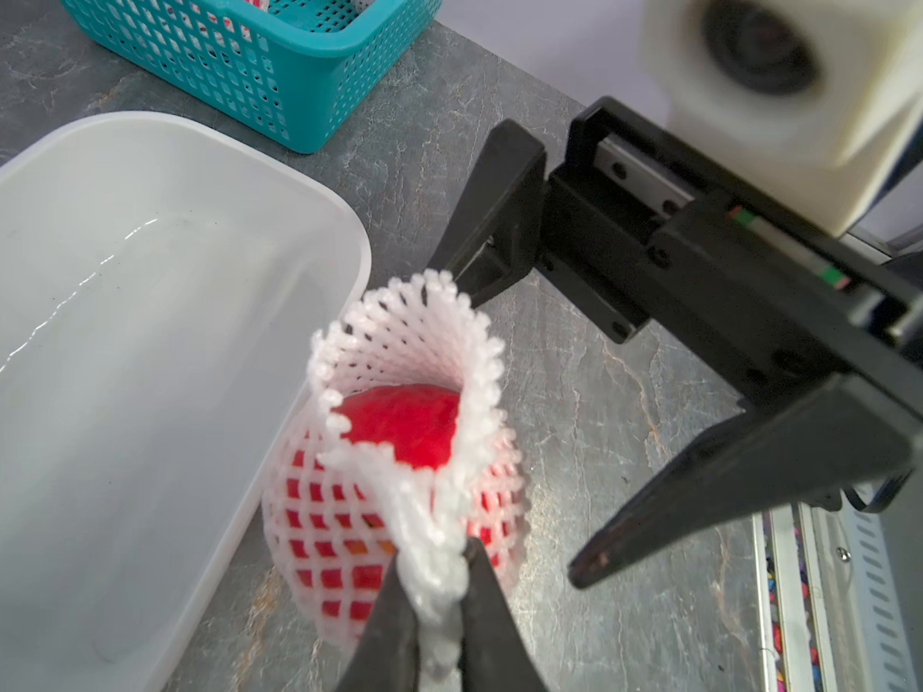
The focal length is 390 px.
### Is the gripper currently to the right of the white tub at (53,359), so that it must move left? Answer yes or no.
Yes.

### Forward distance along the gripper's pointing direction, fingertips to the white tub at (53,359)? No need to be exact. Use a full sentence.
Along the tool axis, the white tub at (53,359) sits beyond the tool tip by 4 inches.

